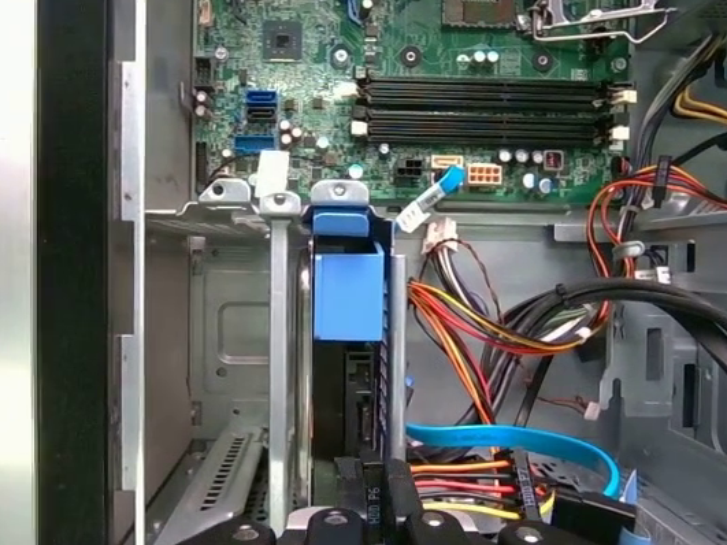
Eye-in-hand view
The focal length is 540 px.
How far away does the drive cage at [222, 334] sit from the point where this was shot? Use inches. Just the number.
12.4
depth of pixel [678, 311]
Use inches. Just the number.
9.5
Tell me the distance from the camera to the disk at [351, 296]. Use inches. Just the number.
6.5
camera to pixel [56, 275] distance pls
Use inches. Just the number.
5.6
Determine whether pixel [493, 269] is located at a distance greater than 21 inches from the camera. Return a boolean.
false
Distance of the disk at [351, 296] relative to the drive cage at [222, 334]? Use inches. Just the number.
6.8
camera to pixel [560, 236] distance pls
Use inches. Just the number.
12.6
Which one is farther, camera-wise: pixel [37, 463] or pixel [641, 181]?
pixel [641, 181]
